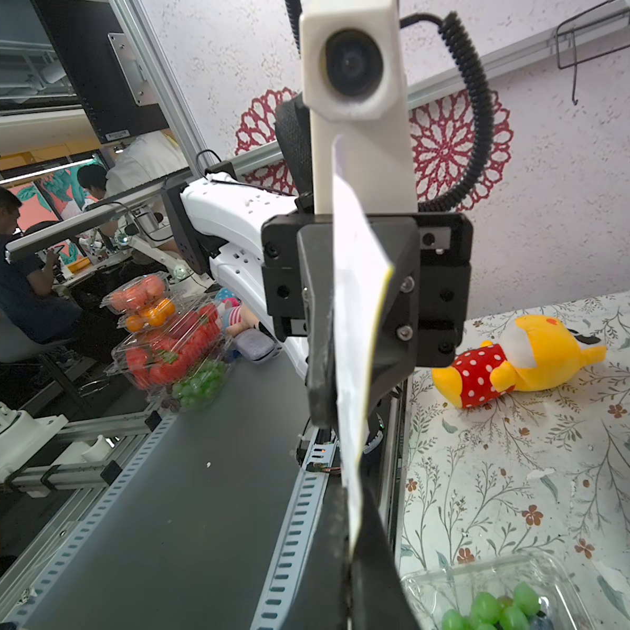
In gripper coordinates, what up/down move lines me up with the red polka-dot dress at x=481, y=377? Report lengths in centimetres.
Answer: 18.5cm down
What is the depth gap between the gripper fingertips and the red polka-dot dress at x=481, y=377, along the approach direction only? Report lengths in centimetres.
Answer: 30.3cm
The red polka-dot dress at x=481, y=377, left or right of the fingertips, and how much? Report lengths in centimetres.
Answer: 16.5cm right
